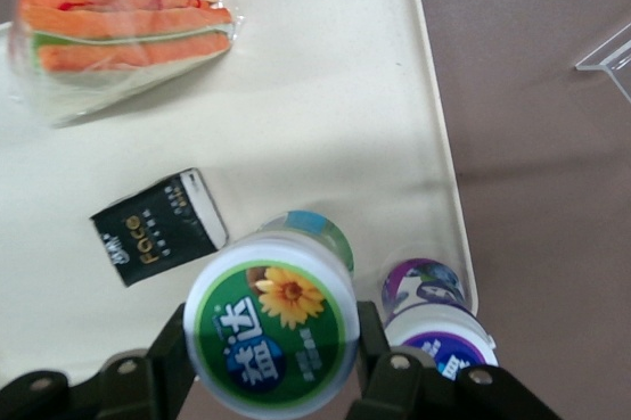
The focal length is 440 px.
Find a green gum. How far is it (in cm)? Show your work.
Location: (270, 319)
Edge pixels: (183, 330), (355, 307)
Size in pixels = sqrt((355 - 183)^2 + (330 - 307)^2) = 174 px
Real size: about 5.1 cm
Distance from the camera = focal length * real size / size in pixels = 440 * 5.1 / 174 = 12.9 cm
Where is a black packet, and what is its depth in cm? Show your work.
Location: (158, 224)
Edge pixels: (107, 252), (214, 204)
Size in pixels = sqrt((214 - 107)^2 + (252 - 204)^2) = 117 px
Real size: about 7.4 cm
Distance from the camera = focal length * real size / size in pixels = 440 * 7.4 / 117 = 27.8 cm
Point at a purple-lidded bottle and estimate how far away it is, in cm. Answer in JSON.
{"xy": [444, 340], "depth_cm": 19.8}
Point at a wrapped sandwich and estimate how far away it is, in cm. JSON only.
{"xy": [121, 19], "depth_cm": 20.5}
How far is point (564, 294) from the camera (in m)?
0.272
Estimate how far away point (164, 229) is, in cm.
26.9
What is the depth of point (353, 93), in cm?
26.6
